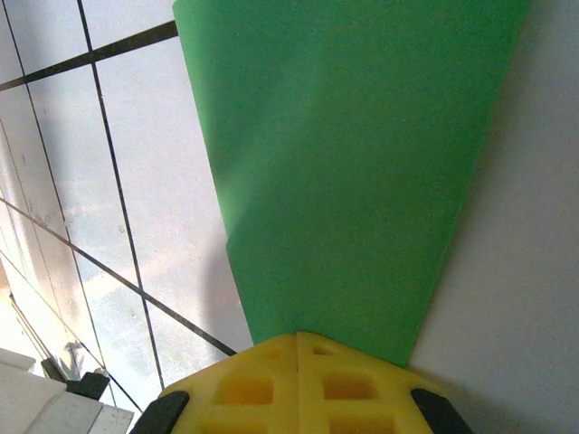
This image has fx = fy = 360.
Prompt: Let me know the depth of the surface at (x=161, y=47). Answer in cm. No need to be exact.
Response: The surface at (x=161, y=47) lies at roughly 10 centimetres from the camera.

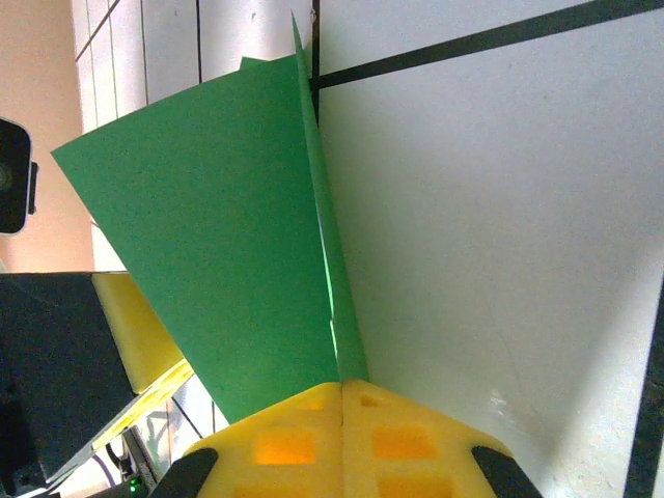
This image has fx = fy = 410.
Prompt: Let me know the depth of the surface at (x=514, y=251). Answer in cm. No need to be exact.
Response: The surface at (x=514, y=251) lies at roughly 9 centimetres from the camera.

